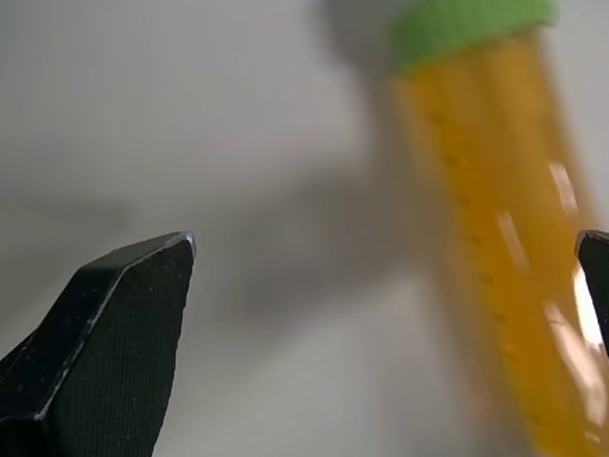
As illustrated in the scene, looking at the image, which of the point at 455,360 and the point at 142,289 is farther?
the point at 455,360

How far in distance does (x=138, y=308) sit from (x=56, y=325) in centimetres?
1.2

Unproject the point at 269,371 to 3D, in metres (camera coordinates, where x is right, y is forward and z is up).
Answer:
(-0.008, 0.123, -0.031)

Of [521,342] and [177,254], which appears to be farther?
[521,342]

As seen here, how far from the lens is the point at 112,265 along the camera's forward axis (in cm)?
7.7

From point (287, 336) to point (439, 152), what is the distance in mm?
54

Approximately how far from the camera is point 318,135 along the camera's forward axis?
0.126 m

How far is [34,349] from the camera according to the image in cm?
6.6

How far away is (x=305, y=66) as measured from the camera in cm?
12.5

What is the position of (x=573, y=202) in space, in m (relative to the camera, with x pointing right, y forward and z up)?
(0.060, 0.120, 0.006)

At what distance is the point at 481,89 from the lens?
0.116 meters

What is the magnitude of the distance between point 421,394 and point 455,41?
80mm

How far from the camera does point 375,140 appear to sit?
12.7 centimetres

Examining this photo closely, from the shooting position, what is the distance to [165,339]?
0.087 metres

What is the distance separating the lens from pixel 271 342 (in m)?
0.124

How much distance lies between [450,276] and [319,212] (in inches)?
1.35

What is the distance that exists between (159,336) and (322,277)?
0.161 feet

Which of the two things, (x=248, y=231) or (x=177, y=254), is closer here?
(x=177, y=254)

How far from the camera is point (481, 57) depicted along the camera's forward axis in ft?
0.376

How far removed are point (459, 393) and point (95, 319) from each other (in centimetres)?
9.2

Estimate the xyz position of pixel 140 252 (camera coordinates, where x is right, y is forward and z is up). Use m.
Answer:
(-0.024, 0.084, -0.004)
